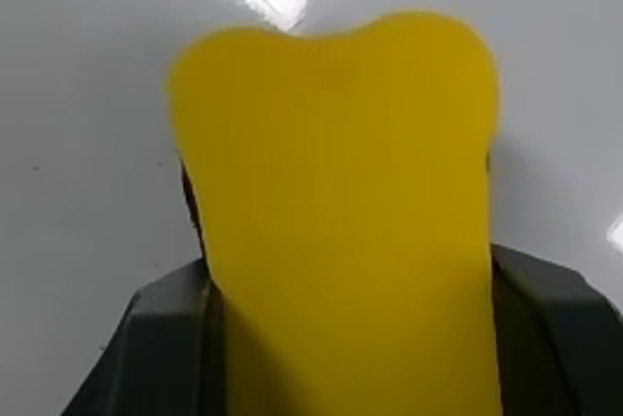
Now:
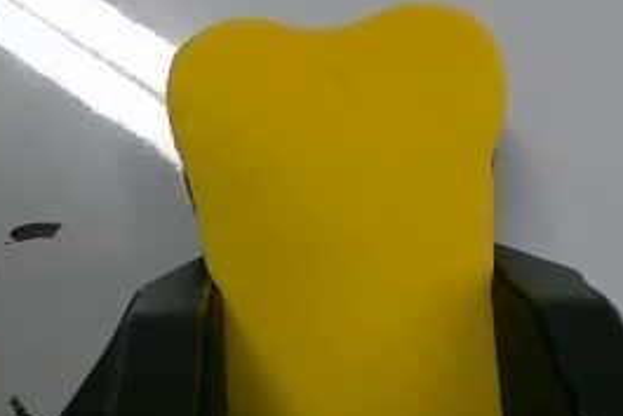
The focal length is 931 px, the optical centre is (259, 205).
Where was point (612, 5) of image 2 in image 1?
out of view
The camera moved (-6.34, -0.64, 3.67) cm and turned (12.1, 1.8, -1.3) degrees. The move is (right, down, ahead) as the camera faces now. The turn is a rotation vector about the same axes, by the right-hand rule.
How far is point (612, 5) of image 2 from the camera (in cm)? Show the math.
Same point in image 1: out of view, so can't triangulate
Estimated depth ≈ 11.5 cm
